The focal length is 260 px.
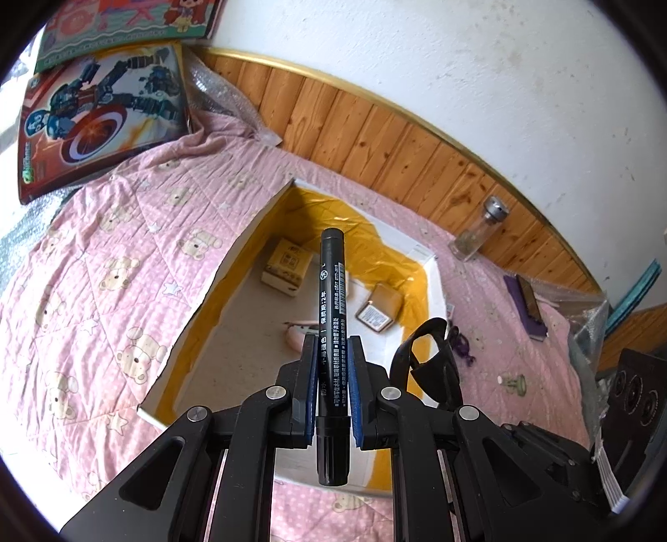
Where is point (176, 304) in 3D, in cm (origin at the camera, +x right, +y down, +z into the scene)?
(-18.9, 3.5, 27.4)

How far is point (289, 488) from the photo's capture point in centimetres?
19.5

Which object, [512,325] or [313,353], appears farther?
[512,325]

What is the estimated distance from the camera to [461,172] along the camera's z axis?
1.812ft

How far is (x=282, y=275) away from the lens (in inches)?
12.99

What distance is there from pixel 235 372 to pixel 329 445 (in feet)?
0.632

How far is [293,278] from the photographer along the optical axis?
1.095ft

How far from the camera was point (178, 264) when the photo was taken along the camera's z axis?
30.8 cm

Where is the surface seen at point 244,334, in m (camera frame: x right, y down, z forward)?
(-0.100, 0.067, 0.284)

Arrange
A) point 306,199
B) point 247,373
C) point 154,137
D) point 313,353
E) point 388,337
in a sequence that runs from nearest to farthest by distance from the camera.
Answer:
point 313,353 → point 247,373 → point 306,199 → point 388,337 → point 154,137

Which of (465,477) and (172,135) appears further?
(172,135)

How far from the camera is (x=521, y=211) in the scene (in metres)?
0.558

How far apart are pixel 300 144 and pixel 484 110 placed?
1.562 ft

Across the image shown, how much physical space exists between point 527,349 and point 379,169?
60.6 centimetres

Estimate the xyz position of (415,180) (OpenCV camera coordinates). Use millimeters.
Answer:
(219, -246, 605)

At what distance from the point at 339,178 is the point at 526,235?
576 mm

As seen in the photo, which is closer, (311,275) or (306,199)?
(306,199)

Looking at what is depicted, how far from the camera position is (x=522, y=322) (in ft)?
1.797

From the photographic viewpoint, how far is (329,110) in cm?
53.1

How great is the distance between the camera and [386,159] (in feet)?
1.929

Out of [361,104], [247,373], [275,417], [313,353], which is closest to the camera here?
[275,417]

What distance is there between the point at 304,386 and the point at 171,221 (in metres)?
0.378

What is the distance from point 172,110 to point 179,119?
31mm
